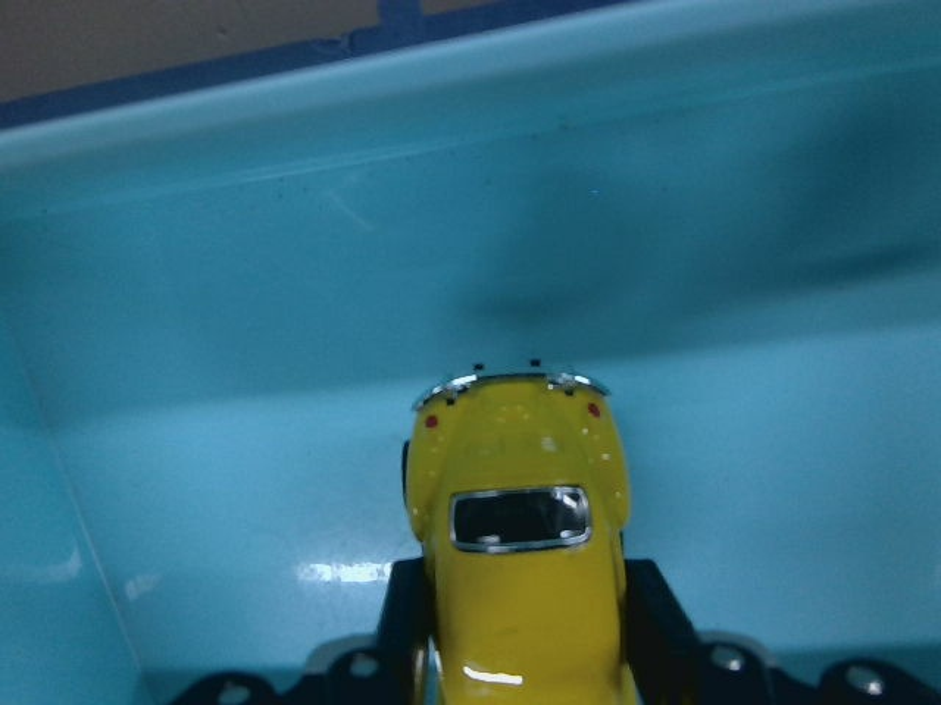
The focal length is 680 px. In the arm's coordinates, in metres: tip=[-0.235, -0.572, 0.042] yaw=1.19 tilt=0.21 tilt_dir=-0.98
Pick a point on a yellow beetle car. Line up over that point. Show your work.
Yellow beetle car: at (515, 466)
Spot straight below the gripper: (523, 598)
Error right in the picture ≈ -0.001 m
Error up in the picture ≈ 0.040 m
Picture right, in the arm's axes = (cos(yaw), sin(yaw)) = (cos(1.19), sin(1.19)) = (0.372, 0.928)
Picture up, in the arm's axes = (-sin(yaw), cos(yaw)) = (-0.928, 0.372)
Move = error right · picture right + error up · picture up = -0.001 · (0.372, 0.928) + 0.040 · (-0.928, 0.372) = (-0.037, 0.014) m
Target = tip + move = (-0.235, -0.572) + (-0.037, 0.014) = (-0.272, -0.558) m
Length of the move = √((-0.037)² + 0.014²) = 0.040 m
Already lined up (within 0.02 m)? 0.040 ≥ 0.02, so no
